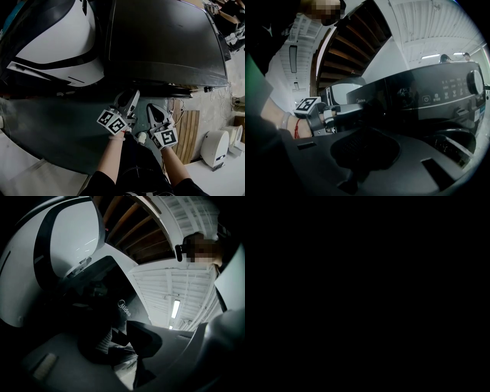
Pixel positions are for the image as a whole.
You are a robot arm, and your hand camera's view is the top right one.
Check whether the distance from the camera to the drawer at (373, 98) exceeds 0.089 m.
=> Yes
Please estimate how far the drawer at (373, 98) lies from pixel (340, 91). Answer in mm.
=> Best guess: 451 mm.
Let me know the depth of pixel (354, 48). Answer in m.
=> Close to 1.034 m.
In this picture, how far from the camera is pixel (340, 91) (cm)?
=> About 52.2 cm from the camera.
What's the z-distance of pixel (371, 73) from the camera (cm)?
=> Depth: 172.8 cm.
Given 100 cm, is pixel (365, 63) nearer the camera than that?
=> No
